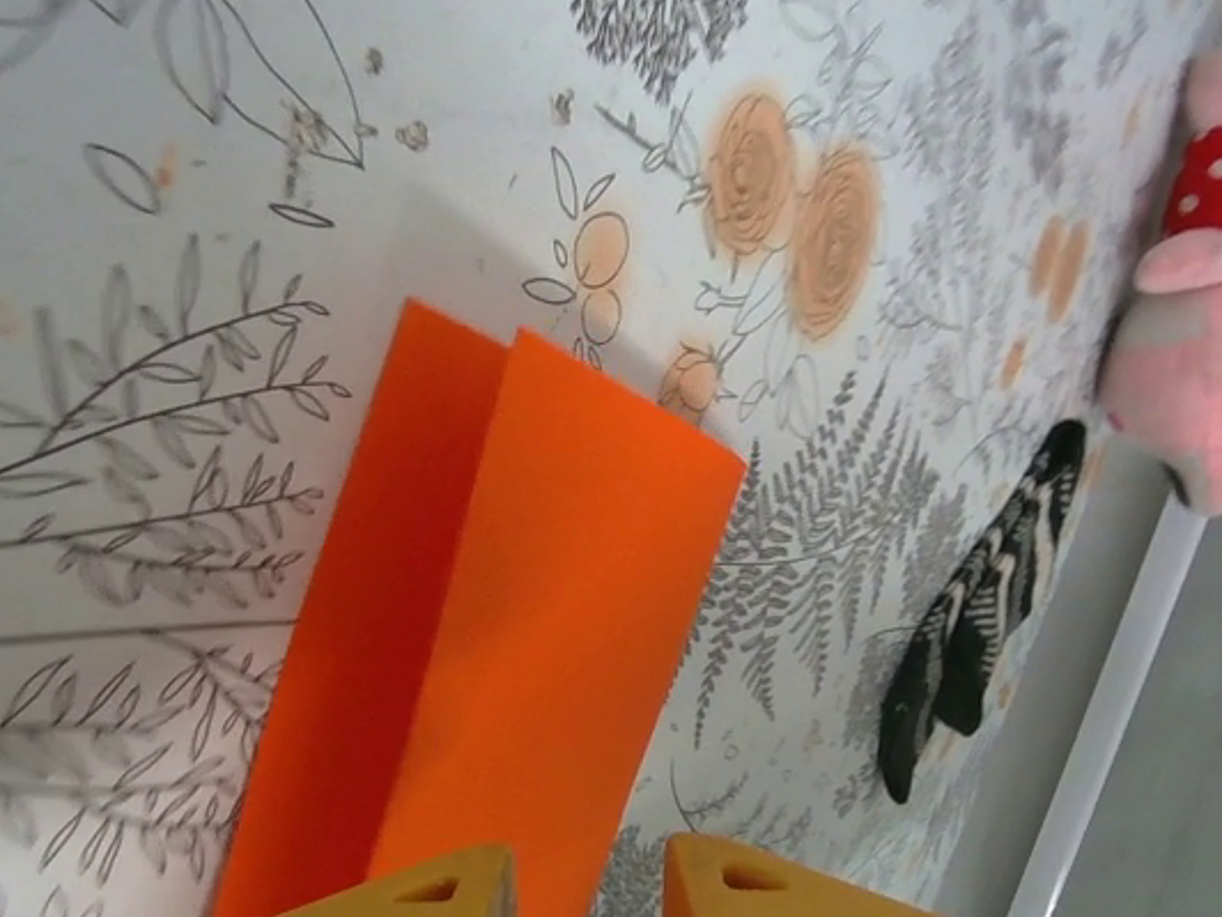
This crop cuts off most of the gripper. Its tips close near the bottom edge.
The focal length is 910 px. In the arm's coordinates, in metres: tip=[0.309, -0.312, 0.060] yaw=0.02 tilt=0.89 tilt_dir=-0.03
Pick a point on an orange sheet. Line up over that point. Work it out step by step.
Orange sheet: at (513, 614)
Spot straight below the gripper: (335, 722)
Gap right in the picture ≈ 0.025 m
Gap up in the picture ≈ 0.007 m
Picture right, in the arm's axes = (cos(yaw), sin(yaw)) = (cos(0.02), sin(0.02)) = (1.000, 0.020)
Picture up, in the arm's axes = (-sin(yaw), cos(yaw)) = (-0.020, 1.000)
Move = gap right * picture right + gap up * picture up = 0.025 * (1.000, 0.020) + 0.007 * (-0.020, 1.000) = (0.025, 0.007) m
New position = tip + move = (0.309, -0.312) + (0.025, 0.007) = (0.334, -0.305) m
Distance to move = sqrt(0.025^2 + 0.007^2) = 0.026 m
Lined up before the move (within 0.02 m)? 0.026 >= 0.02, so no
